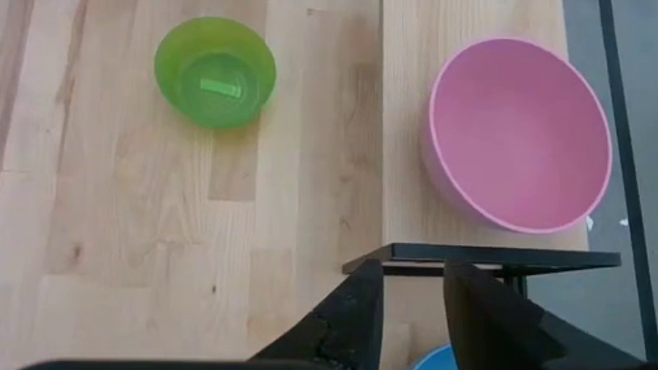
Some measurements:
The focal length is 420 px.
Prompt: Aligning with the round green plastic bowl @ (216, 70). Lateral correction? Vertical correction? (in inches) Use a full sentence.
Response: Aiming the tool tip at the round green plastic bowl @ (216, 70) without moving forward requires 7.1 inches left and 1.2 inches up.

Prompt: How far must I translate sideways so my jaws align with the round pink plastic bowl @ (518, 133)? (in inches) Use a full sentence.
Response: In the left-right direction, the round pink plastic bowl @ (518, 133) is displaced from the claw by 4.6 inches right.

Prompt: The round pink plastic bowl @ (518, 133) — how far ahead of the fingertips along the approach axis? (in inches) Use a full sentence.
Response: Only counting the approach direction, the round pink plastic bowl @ (518, 133) is forward of the fingertip plane by 10.4 inches.

Prompt: How far ahead along the tool axis is the round green plastic bowl @ (216, 70) from the TCP? (in inches) Use a full sentence.
Response: The forward offset of the round green plastic bowl @ (216, 70) from the gripper's fingertips along the approach axis is 15.6 inches.

